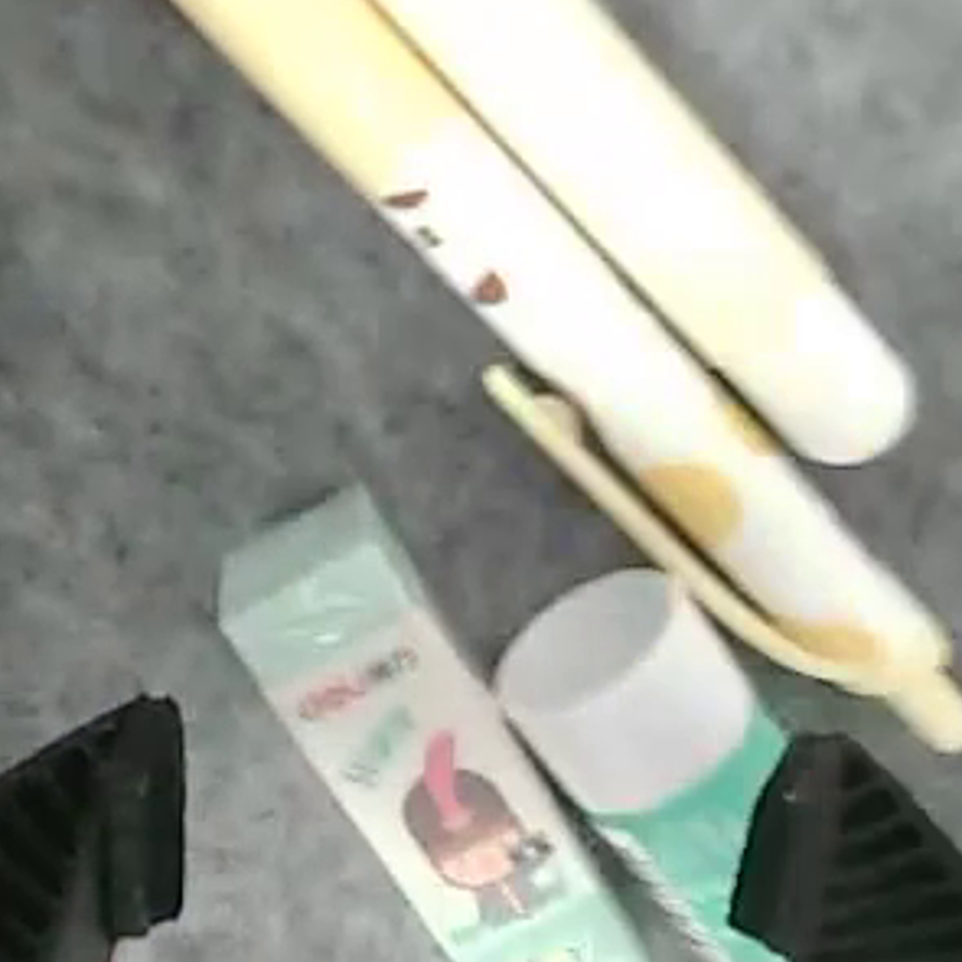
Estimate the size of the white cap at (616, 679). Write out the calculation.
Real size ≈ 2.1 cm
Endpoints: (557, 600), (692, 780)
Size in pixels = √((692 - 557)² + (780 - 600)²) = 225 px
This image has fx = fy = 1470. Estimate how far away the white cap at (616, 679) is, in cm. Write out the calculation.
Depth = focal length · real size / size in pixels = 1470 · 2.1 / 225 = 13.7 cm
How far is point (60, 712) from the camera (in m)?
0.15
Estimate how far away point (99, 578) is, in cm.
14.2
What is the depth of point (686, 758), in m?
0.13
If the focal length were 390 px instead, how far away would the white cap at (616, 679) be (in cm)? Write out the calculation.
Depth = focal length · real size / size in pixels = 390 · 2.1 / 225 = 3.6 cm
